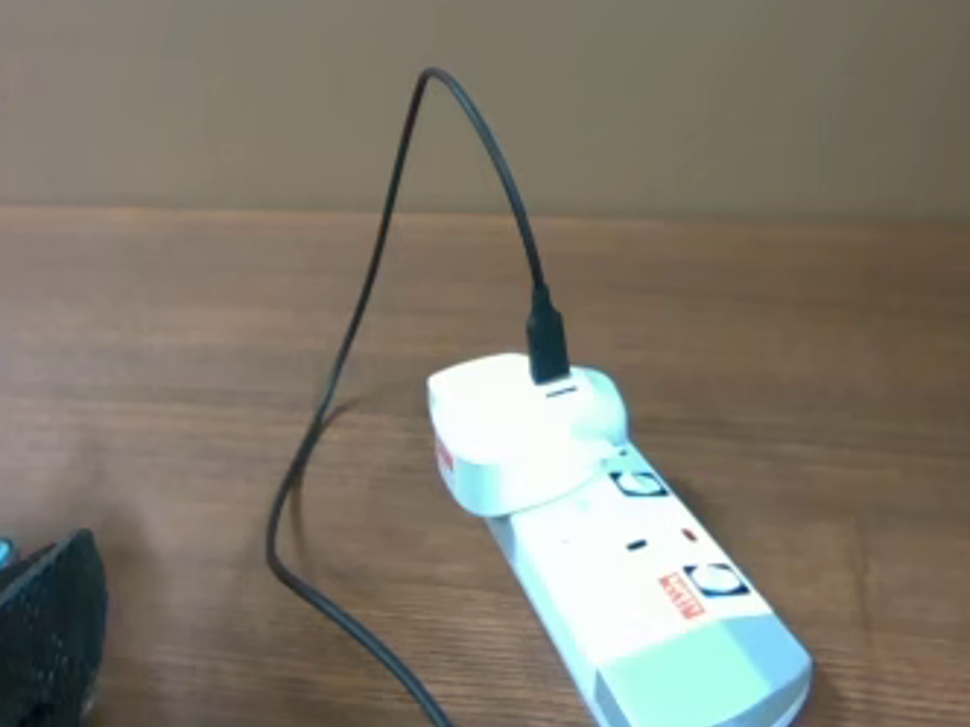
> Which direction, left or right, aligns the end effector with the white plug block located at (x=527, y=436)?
Looks like left.
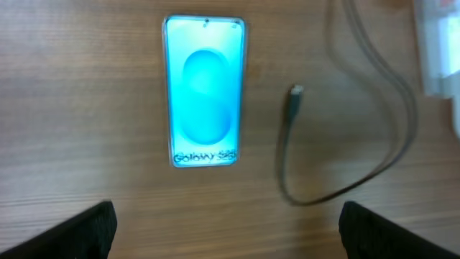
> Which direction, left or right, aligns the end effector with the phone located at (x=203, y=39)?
Looks like left.
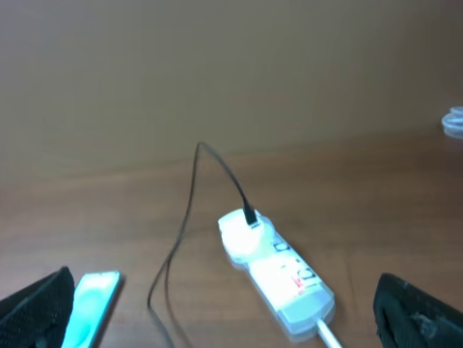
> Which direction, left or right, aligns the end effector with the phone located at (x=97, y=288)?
Looks like left.
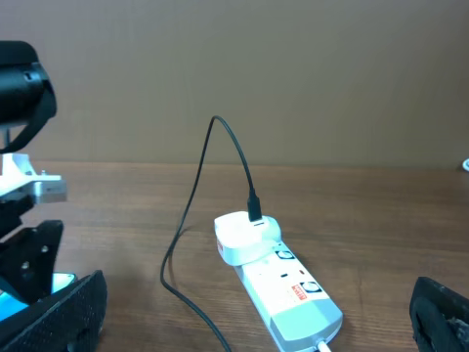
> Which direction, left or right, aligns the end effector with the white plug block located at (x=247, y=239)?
Looks like left.
